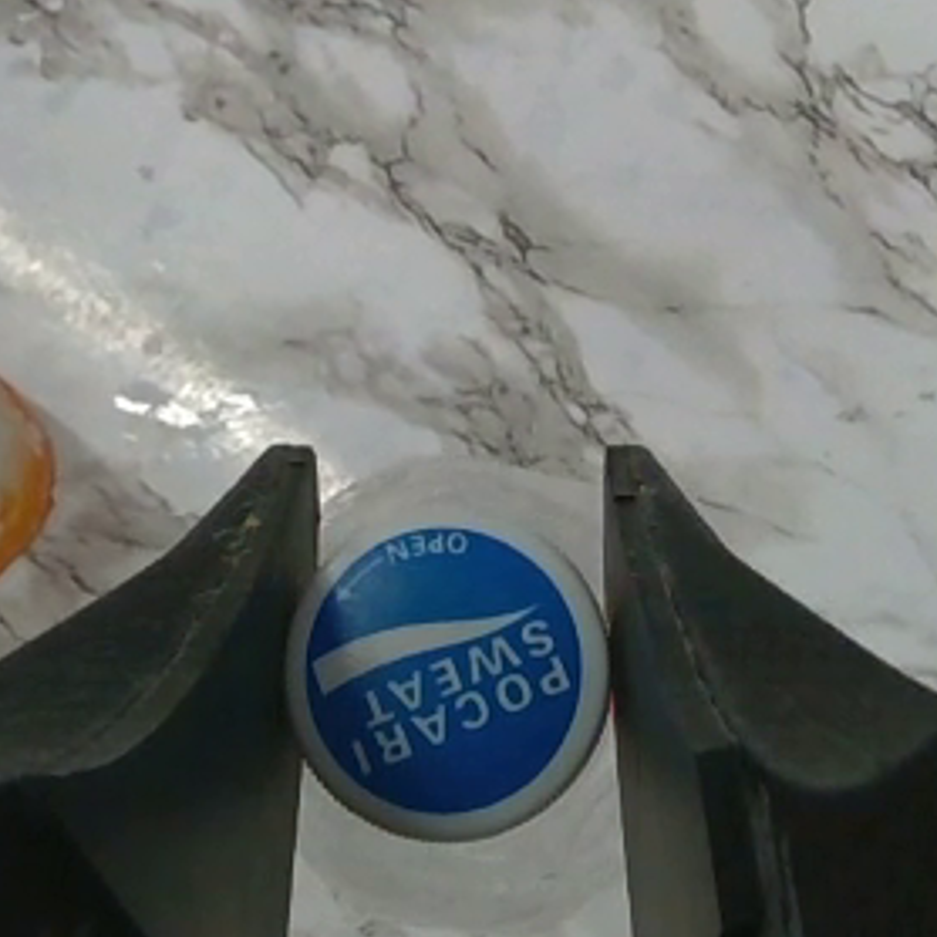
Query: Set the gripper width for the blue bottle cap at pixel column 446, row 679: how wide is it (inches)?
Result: 1.1 inches.
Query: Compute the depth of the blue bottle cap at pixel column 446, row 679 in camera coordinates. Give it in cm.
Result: 11.7 centimetres.
